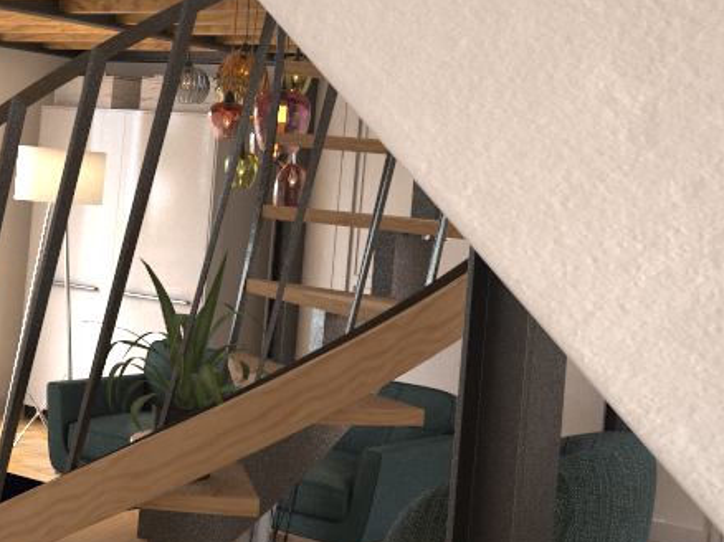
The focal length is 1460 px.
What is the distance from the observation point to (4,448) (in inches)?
144

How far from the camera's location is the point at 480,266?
258 centimetres

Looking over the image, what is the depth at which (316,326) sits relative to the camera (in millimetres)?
4077

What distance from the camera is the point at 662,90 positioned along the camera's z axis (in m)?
0.46

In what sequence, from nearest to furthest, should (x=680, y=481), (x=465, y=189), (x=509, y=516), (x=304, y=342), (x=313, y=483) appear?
(x=680, y=481) → (x=465, y=189) → (x=509, y=516) → (x=313, y=483) → (x=304, y=342)

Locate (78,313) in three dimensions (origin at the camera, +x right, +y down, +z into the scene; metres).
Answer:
(-1.75, 0.26, 9.09)

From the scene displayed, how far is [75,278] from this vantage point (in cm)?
911

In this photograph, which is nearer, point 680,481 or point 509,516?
point 680,481

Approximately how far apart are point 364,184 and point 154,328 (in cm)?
151

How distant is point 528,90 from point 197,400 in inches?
132

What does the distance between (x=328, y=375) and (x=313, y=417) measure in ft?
0.34

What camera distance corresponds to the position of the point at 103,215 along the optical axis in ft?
29.5

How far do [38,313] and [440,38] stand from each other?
3.22m

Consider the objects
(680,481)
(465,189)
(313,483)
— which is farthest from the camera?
(313,483)

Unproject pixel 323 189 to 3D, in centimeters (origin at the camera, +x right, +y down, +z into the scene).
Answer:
(-23, -49, 874)

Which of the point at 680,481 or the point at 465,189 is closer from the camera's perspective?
the point at 680,481

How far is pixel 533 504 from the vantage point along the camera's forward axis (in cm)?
255

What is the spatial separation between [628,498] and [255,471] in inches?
44.2

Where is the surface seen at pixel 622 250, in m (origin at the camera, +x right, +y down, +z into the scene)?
(0.08, -0.01, 0.47)

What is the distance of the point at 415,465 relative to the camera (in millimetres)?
6264

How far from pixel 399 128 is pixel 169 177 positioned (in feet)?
27.0

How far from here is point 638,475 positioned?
4394 millimetres
